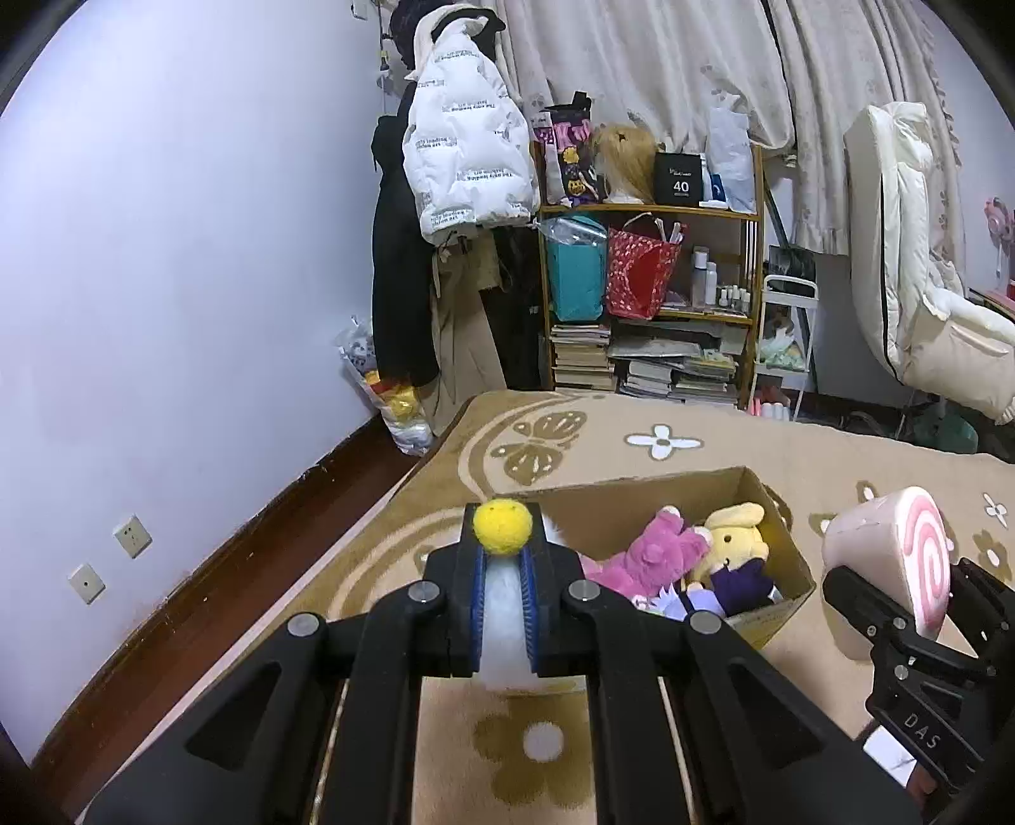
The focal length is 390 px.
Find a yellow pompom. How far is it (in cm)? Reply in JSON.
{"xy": [502, 523], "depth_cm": 9.9}
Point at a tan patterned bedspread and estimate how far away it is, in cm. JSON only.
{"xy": [698, 444], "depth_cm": 53.1}
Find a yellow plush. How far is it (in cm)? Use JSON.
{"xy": [736, 540], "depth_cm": 27.3}
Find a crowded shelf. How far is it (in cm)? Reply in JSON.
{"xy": [682, 314], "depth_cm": 110.1}
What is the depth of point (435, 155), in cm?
77.7
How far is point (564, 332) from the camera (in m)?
1.222
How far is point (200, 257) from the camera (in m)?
0.721
